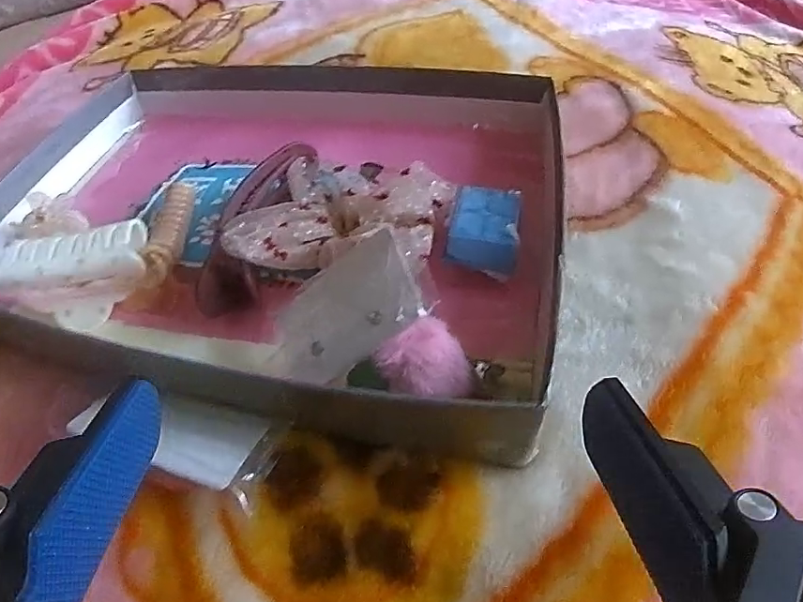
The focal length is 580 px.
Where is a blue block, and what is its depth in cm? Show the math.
Position in the image: (480, 225)
Endpoints: (445, 229), (519, 236)
Apparent span = √((519 − 445)² + (236 − 229)²) = 74 px
Real span ≈ 3.1 cm
Distance from the camera = focal length × real span ÷ apparent span = 580 × 3.1 ÷ 74 = 24.3 cm
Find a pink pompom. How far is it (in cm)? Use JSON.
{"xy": [424, 361], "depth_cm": 18.5}
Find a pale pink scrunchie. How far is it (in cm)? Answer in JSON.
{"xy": [340, 216], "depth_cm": 26.3}
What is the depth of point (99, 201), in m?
0.33
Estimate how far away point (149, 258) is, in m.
0.25
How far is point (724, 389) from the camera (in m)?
0.19
